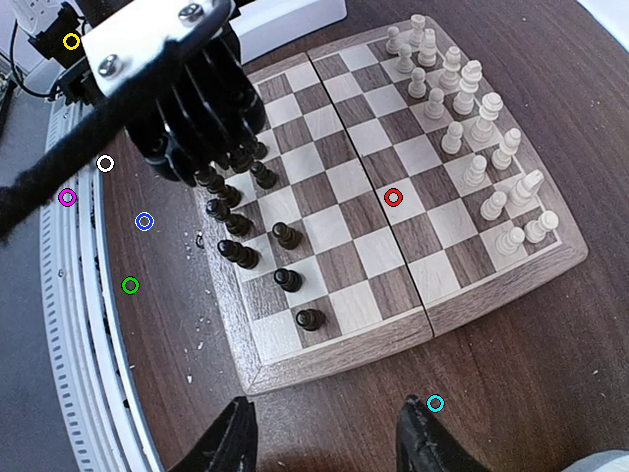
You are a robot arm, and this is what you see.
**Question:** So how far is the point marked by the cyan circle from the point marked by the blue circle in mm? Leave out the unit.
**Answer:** 317

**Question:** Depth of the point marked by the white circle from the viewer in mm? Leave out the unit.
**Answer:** 356

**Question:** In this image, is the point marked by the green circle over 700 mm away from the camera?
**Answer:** No

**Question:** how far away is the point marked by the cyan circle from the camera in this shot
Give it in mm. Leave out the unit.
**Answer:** 217

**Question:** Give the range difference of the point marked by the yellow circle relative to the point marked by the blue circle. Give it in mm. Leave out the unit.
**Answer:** 65

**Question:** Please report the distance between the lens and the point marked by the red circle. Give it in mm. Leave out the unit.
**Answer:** 243

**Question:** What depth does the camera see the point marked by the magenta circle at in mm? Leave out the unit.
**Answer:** 354

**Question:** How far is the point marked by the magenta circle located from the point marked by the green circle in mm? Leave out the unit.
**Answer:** 185

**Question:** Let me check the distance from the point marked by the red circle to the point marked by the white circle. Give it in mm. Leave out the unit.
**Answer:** 349

